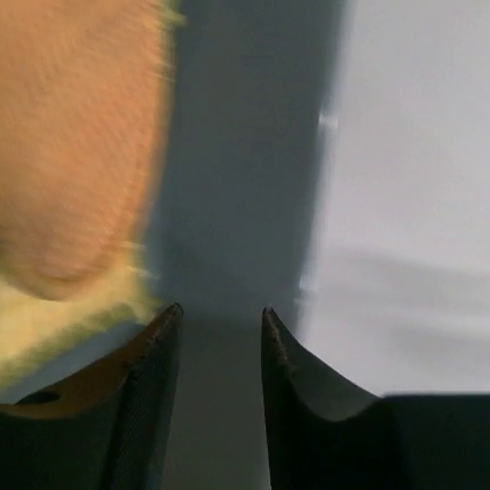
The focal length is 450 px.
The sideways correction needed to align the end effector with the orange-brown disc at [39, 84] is 2.9 in to the left.
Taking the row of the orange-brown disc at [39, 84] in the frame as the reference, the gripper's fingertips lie below it.
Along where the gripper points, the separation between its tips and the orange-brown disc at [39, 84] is 3.4 in.
